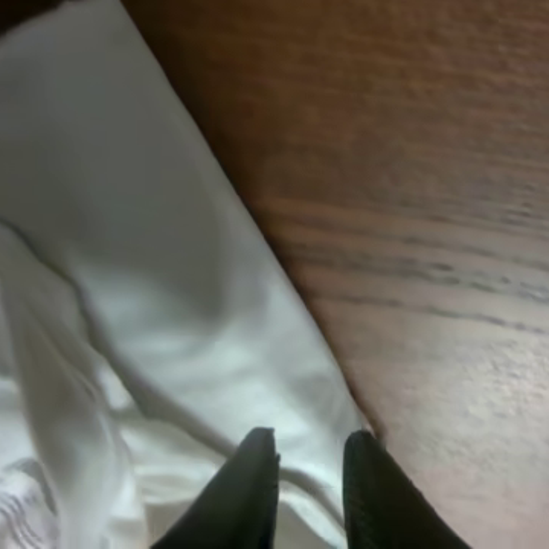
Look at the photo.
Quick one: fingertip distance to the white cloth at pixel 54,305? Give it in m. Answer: 0.088
